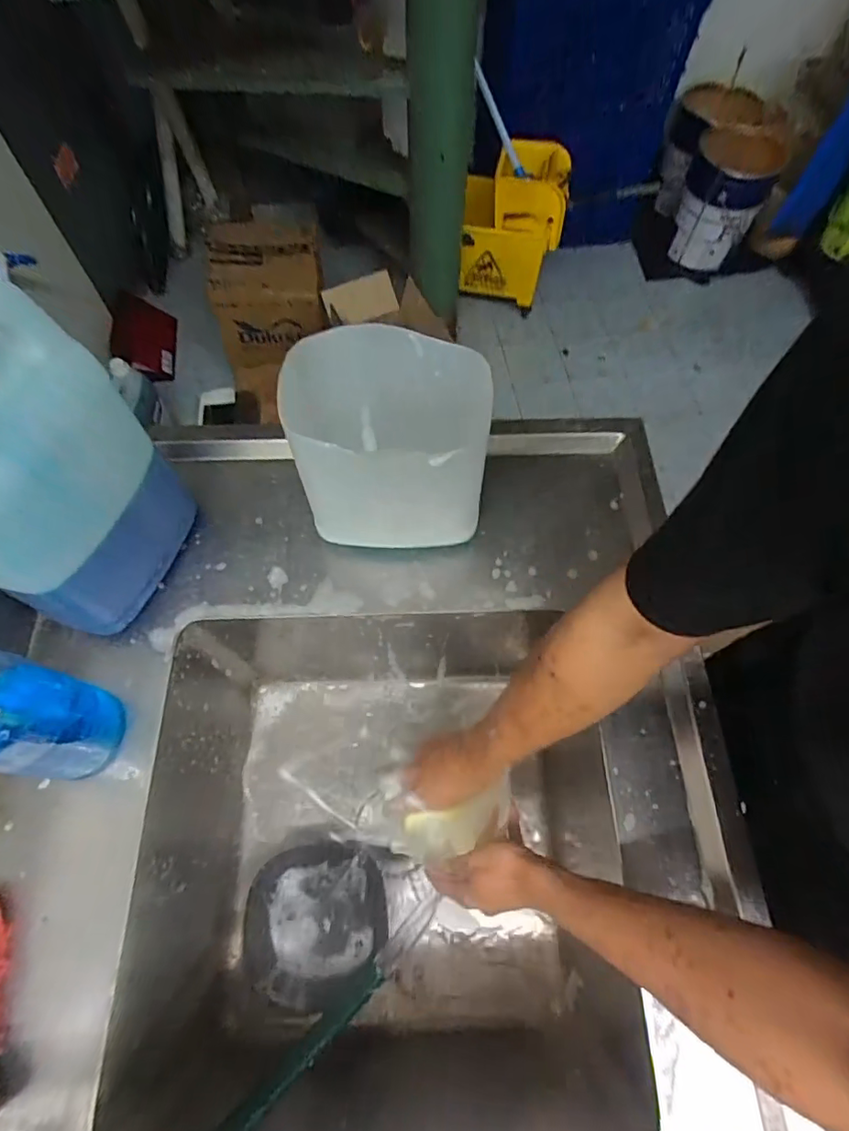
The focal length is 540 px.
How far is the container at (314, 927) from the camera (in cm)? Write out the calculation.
Opposite edges: (318, 840), (317, 1015)
Actual size: about 23.2 cm
Size in the image = sqrt((318 - 317)^2 + (1015 - 840)^2) = 175 px
Depth = focal length * actual size / size in the image = 540 * 23.2 / 175 = 71.6 cm
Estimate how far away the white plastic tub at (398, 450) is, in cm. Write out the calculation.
Opposite edges: (384, 324), (384, 550)
Actual size: about 24.0 cm
Size in the image = 550 - 324 = 226 px
Depth = focal length * actual size / size in the image = 540 * 24.0 / 226 = 57.3 cm
